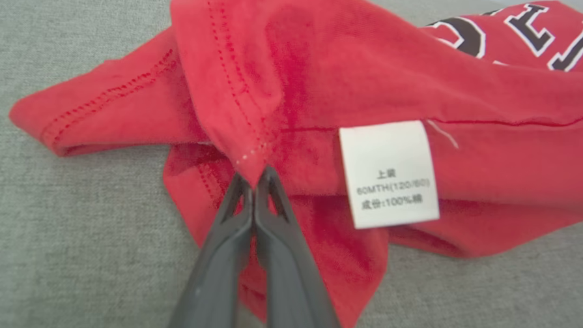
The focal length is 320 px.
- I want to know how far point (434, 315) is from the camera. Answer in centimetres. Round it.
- 12 cm
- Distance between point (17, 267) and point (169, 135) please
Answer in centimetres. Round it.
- 6 cm
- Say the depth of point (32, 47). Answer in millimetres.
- 124 mm
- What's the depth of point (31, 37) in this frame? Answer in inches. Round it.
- 5 in
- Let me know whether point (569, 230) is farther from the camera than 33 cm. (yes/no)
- no
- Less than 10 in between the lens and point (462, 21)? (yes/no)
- yes
